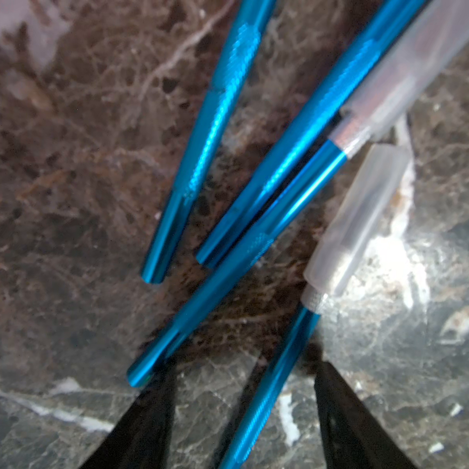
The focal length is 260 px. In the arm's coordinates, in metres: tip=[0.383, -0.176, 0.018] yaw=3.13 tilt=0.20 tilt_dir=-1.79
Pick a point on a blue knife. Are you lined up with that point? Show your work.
Blue knife: at (268, 389)
Spot straight below the gripper: (245, 368)
Offset right in the image: about 0.008 m
Offset up in the image: about -0.002 m
Image right, in the arm's axes = (cos(yaw), sin(yaw)) = (cos(3.13), sin(3.13)) = (-1.000, 0.012)
Image up, in the arm's axes = (-sin(yaw), cos(yaw)) = (-0.012, -1.000)
Move = offset right * image right + offset up * image up = 0.008 * (-1.000, 0.012) + (-0.002) * (-0.012, -1.000) = (-0.008, 0.002) m
New position = tip + move = (0.383, -0.176) + (-0.008, 0.002) = (0.375, -0.174) m
Length of the move = sqrt((-0.008)^2 + 0.002^2) = 0.008 m
Lined up (within 0.02 m)? 0.008 < 0.02, so yes
